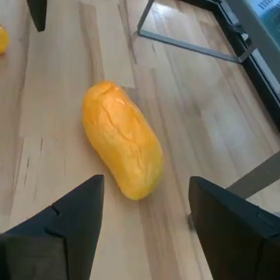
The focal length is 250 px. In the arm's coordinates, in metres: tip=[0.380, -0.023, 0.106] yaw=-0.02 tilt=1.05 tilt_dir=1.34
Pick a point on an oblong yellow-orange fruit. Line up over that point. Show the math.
Oblong yellow-orange fruit: at (122, 140)
Going straight down, the gripper lands at: (86, 252)
Gap right in the image ≈ 0.011 m
Gap up in the image ≈ 0.081 m
Image right, in the arm's axes = (cos(yaw), sin(yaw)) = (cos(-0.02), sin(-0.02)) = (1.000, -0.020)
Image up, in the arm's axes = (-sin(yaw), cos(yaw)) = (0.020, 1.000)
Move = gap right × image right + gap up × image up = 0.011 × (1.000, -0.020) + 0.081 × (0.020, 1.000) = (0.013, 0.081) m
New position = tip + move = (0.380, -0.023) + (0.013, 0.081) = (0.393, 0.058) m
Length of the move = √(0.013² + 0.081²) = 0.082 m
Already lined up (within 0.02 m)? 0.082 ≥ 0.02, so no
